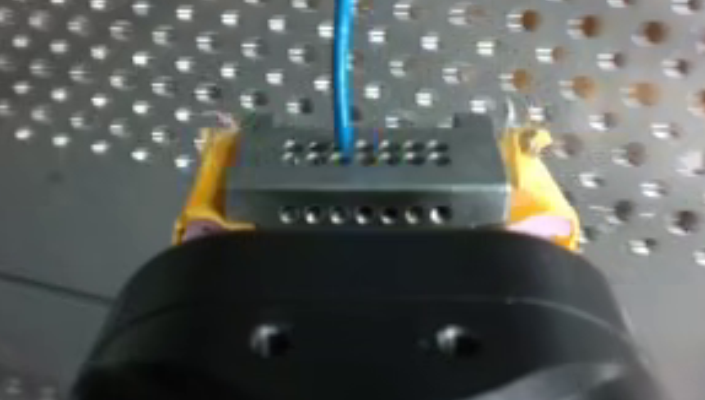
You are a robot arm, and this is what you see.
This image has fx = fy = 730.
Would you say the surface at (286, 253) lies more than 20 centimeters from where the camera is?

No

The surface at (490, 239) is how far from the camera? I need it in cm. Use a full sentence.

The estimated depth of the surface at (490, 239) from the camera is 8.5 centimeters.

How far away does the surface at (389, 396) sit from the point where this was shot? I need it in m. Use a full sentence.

In this image, the depth of the surface at (389, 396) is roughly 0.065 meters.

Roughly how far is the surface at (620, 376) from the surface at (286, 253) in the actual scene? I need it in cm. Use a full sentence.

The segment joining the surface at (620, 376) and the surface at (286, 253) has a length of 3.7 centimeters.

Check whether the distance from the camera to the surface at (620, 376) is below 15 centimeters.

Yes

